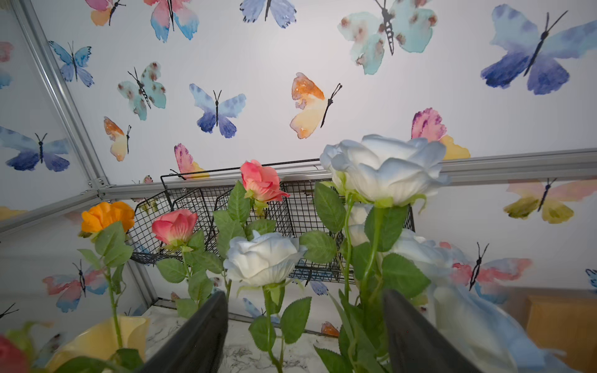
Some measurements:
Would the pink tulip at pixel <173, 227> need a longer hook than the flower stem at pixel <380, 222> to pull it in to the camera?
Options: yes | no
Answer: yes
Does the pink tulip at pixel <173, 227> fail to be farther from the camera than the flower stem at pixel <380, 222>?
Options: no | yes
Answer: no
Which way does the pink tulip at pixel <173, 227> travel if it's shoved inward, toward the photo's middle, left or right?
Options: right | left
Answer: right
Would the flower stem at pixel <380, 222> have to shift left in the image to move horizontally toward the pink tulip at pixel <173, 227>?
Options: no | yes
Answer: yes
